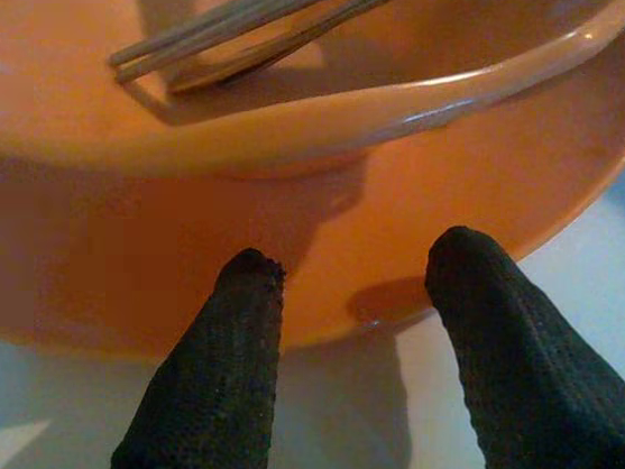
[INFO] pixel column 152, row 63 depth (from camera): 13.9 centimeters
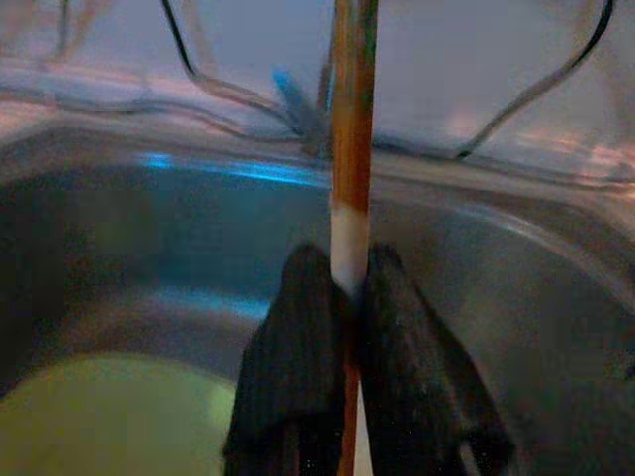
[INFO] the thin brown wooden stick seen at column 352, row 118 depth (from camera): 7.7 centimeters
